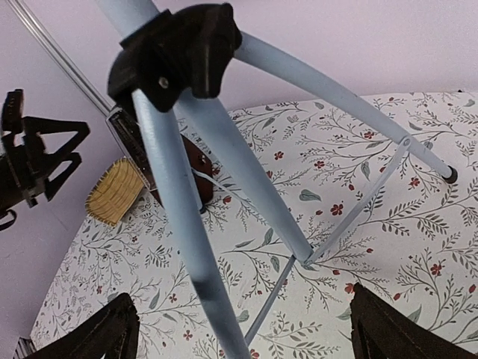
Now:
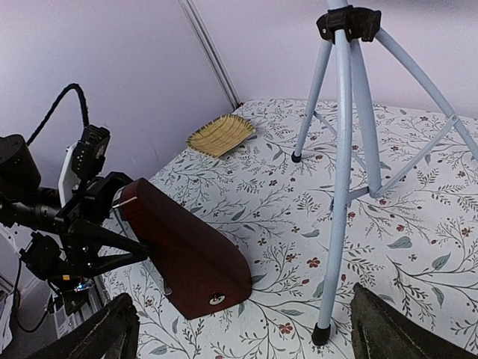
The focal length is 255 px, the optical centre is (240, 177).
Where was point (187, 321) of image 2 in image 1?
out of view
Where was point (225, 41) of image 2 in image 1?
[98, 72]
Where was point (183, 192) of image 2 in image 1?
[96, 273]
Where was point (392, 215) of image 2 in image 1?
[336, 271]
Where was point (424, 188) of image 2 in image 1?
[370, 219]
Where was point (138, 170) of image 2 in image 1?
[50, 248]
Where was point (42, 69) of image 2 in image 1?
out of view
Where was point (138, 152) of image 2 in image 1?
[44, 230]
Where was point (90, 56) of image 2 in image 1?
out of view
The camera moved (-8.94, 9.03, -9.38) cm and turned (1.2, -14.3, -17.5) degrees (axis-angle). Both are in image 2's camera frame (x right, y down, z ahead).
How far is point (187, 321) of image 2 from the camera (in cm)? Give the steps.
Same point in image 1: out of view, so can't triangulate
Depth ~ 31.9 cm
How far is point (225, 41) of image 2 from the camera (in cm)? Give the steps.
Same point in image 1: (98, 72)
Lens distortion: too large to triangulate
Depth ~ 76.6 cm
